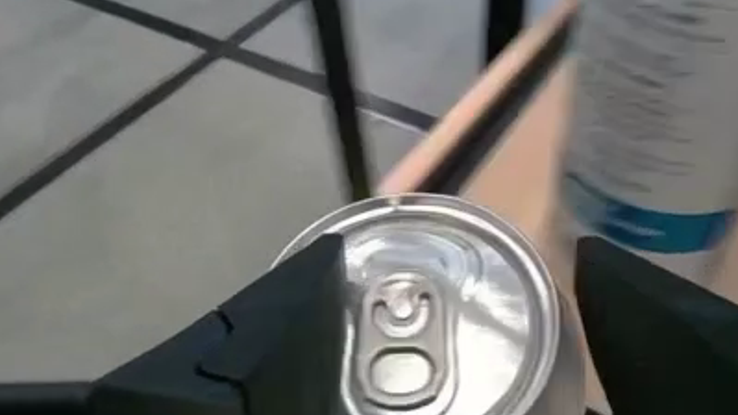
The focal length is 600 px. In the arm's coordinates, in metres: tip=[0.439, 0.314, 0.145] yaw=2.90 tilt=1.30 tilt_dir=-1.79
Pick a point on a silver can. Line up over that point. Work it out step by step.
Silver can: pixel (418, 339)
Going straight down, the gripper lands at: (461, 263)
Error right in the picture ≈ -0.008 m
Error up in the picture ≈ -0.014 m
Picture right, in the arm's axes = (cos(yaw), sin(yaw)) = (cos(2.90), sin(2.90)) = (-0.971, 0.239)
Picture up, in the arm's axes = (-sin(yaw), cos(yaw)) = (-0.239, -0.971)
Move = error right * picture right + error up * picture up = -0.008 * (-0.971, 0.239) + (-0.014) * (-0.239, -0.971) = (0.011, 0.012) m
Goal = tip + move = (0.439, 0.314) + (0.011, 0.012) = (0.450, 0.326) m
Length of the move = sqrt(0.011^2 + 0.012^2) = 0.016 m
Lined up already (within 0.02 m)? 0.016 < 0.02, so yes
